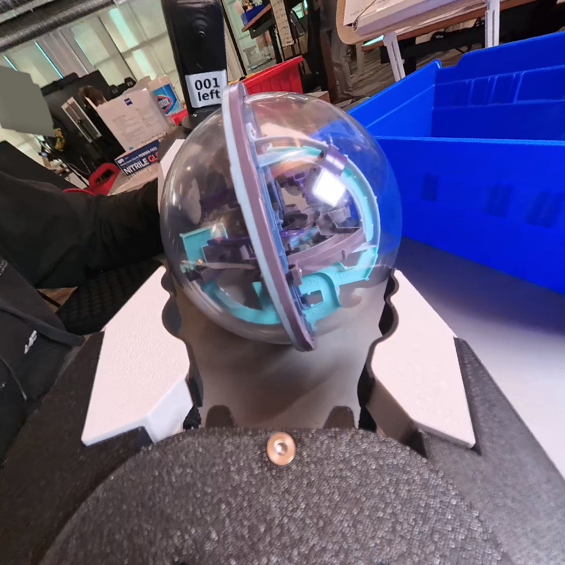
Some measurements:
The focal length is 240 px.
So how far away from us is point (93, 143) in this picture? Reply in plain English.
It's roughly 92.0 in from the lens.

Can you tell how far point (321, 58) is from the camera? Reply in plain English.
110.1 in or so.

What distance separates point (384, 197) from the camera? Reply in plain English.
I'd say 4.4 in.

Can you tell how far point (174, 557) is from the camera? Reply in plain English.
Point (174, 557) sits about 1.5 in away.

